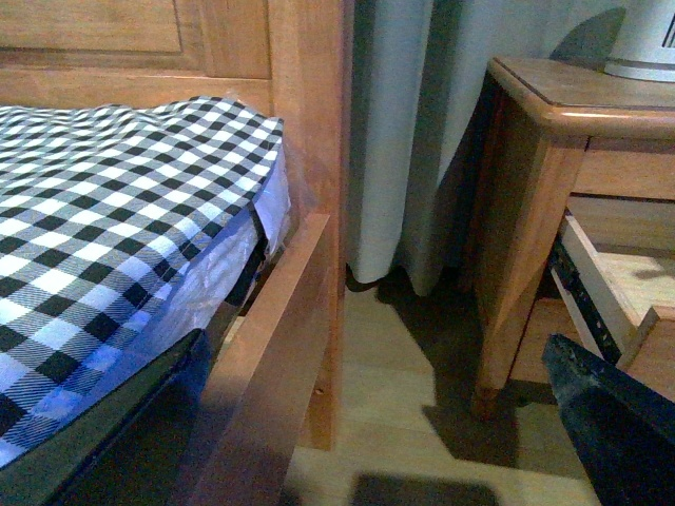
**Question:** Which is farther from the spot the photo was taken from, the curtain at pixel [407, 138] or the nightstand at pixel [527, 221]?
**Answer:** The curtain

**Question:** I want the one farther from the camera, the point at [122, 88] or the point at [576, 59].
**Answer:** The point at [576, 59]

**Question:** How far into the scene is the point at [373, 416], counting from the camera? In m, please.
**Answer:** 0.669 metres

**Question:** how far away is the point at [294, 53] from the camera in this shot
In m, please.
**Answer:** 0.324 metres

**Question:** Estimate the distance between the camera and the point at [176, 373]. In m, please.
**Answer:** 0.084 metres

